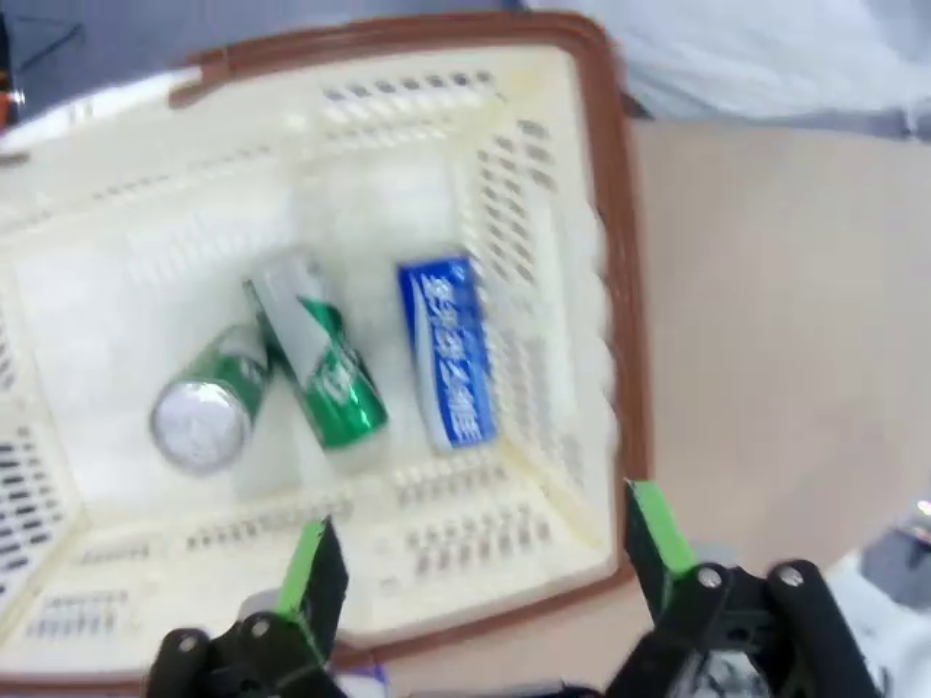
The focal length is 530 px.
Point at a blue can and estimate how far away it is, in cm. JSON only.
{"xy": [444, 351], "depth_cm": 33.5}
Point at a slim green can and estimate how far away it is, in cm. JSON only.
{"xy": [323, 365], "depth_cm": 31.8}
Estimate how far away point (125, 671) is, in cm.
18.0
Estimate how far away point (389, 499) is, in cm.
34.5
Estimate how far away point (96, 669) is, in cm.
17.7
